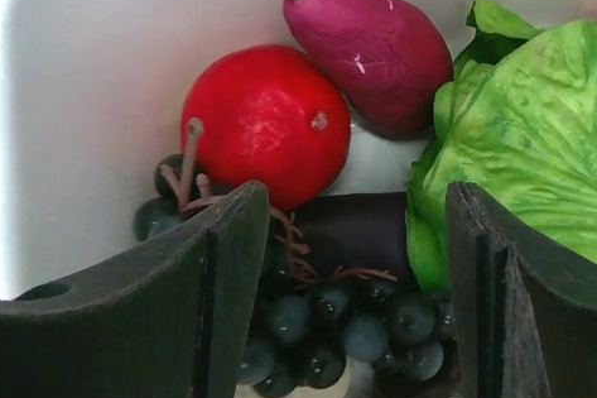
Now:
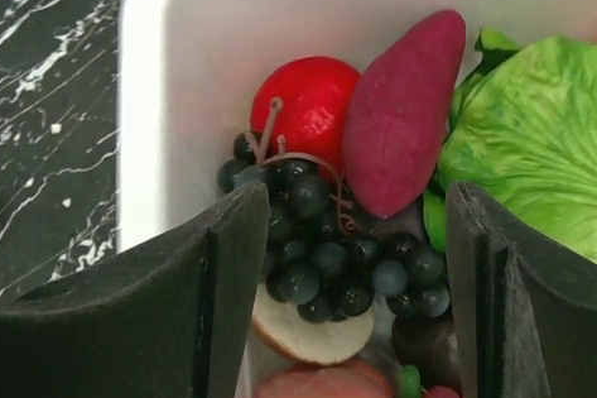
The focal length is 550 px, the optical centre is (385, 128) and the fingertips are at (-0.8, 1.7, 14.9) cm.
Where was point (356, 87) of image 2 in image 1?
[311, 95]
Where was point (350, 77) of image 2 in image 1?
[303, 79]
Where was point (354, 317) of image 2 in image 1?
[321, 389]
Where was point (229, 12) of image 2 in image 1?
[111, 2]
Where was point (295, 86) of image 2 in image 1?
[230, 95]
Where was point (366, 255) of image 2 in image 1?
[335, 311]
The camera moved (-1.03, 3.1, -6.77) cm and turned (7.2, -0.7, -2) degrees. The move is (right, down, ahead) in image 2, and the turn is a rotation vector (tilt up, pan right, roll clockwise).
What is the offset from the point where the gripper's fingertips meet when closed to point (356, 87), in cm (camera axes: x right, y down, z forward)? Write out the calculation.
Same point in image 1: (311, 95)
Lens distortion: small
Corrected for the turn = (311, 95) rotated by (-7.2, 0.7, 2) degrees = (318, 162)
Disparity in y = 162 - 87 = 75 px
Pixels from centre = 162 - 128 = 34 px
Depth = (focal length * move down - pixels from centre * move ahead) / disparity = (550 * 3.1 - 34 * (-6.77)) / 75 = (1705 - (-230.18)) / 75 = 1935.18 / 75 = 25.8 cm
Right of the camera = (x - centre x) * depth / focal length = (356 - 385) * 25.8 / 550 = -1.4 cm
Down from the camera = (y - centre y) * depth / focal length = (87 - 128) * 25.8 / 550 = -1.9 cm
Offset = (right, down, depth) - fingertips = (-1.4, -1.9, 25.8) - (-0.8, 1.7, 14.9) = (-0.6, -3.6, 10.9) cm
Between the fingers? no
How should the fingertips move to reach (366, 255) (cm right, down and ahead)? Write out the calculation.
Same point in image 1: (335, 311)
Lens distortion: small
Corrected for the turn = (335, 311) rotated by (-7.2, 0.7, 2) degrees = (331, 389)
Disparity in y = 389 - 255 = 134 px
Pixels from centre = 389 - 128 = 261 px
Depth = (focal length * move down - pixels from centre * move ahead) / disparity = (550 * 3.1 - 261 * (-6.77)) / 134 = (1705 - (-1766.97)) / 134 = 3471.97 / 134 = 25.9 cm
Right of the camera = (x - centre x) * depth / focal length = (366 - 385) * 25.9 / 550 = -0.9 cm
Down from the camera = (y - centre y) * depth / focal length = (255 - 128) * 25.9 / 550 = 6.0 cm
Offset = (right, down, depth) - fingertips = (-0.9, 6.0, 25.9) - (-0.8, 1.7, 14.9) = (-0.1, 4.3, 11.0) cm
Between the fingers? no
